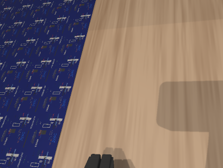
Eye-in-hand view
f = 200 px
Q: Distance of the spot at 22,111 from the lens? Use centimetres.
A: about 118.9 centimetres
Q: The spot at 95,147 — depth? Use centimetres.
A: about 15.6 centimetres
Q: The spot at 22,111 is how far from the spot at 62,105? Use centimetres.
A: about 24.5 centimetres
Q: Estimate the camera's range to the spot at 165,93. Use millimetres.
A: about 160 millimetres
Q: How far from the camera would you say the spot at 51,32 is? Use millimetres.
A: about 1458 millimetres
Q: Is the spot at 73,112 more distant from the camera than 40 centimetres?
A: no
